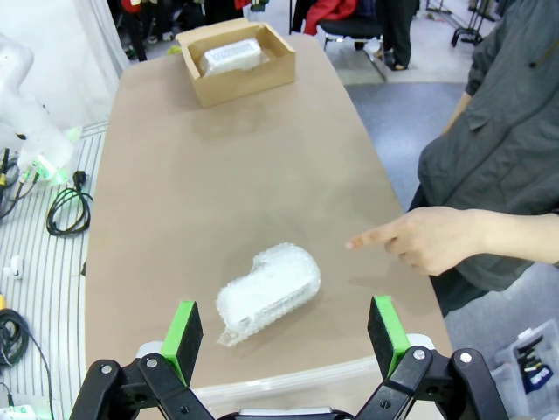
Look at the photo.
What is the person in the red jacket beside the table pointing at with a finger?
The person beside the table is wearing a dark grey jacket, not a red one, and is pointing toward the bubble-wrapped item.
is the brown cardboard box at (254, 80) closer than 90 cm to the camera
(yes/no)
Yes.
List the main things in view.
Table, bubble-wrapped items, open box, person's hand, gripper, cables
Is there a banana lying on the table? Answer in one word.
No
